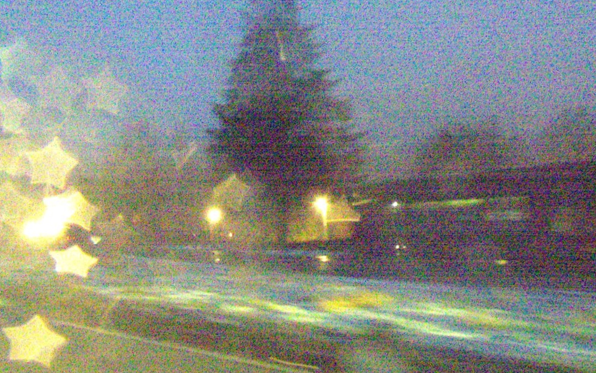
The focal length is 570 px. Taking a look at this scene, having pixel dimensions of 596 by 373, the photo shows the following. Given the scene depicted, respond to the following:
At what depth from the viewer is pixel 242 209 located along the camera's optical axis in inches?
2056

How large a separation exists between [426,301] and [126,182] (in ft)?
155

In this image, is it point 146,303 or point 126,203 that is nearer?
point 146,303

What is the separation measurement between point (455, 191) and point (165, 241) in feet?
97.4

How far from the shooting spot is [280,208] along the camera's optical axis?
144ft

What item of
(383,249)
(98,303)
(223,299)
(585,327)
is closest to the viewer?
(585,327)

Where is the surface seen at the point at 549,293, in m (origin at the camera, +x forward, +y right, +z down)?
(14.72, 6.43, 2.67)

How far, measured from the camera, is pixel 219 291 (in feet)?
43.6

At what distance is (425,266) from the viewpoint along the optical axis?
23.9 meters

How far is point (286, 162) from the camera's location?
3892 cm

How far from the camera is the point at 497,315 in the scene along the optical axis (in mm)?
9637

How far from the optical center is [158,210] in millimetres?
64135

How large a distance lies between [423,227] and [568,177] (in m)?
16.0

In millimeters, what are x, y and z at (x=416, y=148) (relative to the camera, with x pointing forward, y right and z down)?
(74328, 15170, -4672)

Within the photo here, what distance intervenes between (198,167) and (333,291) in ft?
152

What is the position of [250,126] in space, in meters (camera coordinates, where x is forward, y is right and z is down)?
(42.69, -3.53, -4.29)

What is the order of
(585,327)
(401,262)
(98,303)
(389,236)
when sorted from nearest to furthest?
1. (585,327)
2. (98,303)
3. (401,262)
4. (389,236)

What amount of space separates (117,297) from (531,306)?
8.06 m

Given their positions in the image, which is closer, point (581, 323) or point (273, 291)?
point (581, 323)

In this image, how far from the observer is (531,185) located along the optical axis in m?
27.4

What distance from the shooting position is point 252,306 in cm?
1066

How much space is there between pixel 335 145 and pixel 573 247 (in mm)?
22540

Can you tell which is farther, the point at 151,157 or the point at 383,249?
the point at 151,157
